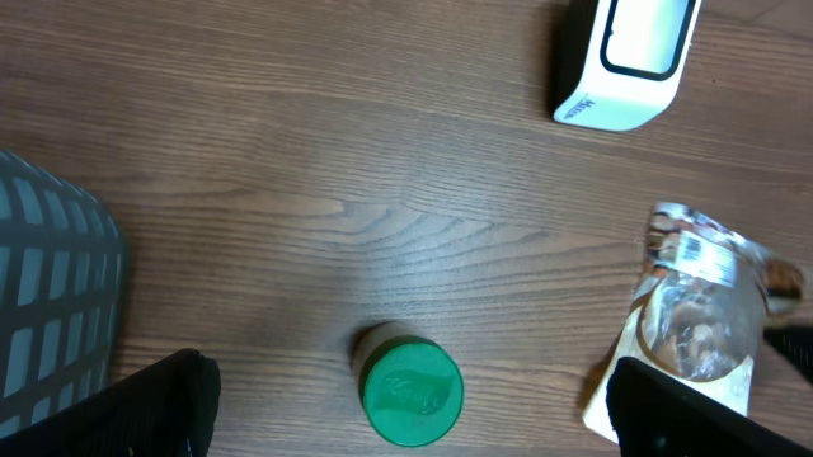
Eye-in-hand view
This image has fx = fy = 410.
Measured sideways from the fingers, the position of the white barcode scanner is 17.4 centimeters to the right.
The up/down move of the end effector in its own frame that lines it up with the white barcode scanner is 6.2 centimeters up.
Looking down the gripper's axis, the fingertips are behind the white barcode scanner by 28.8 centimeters.
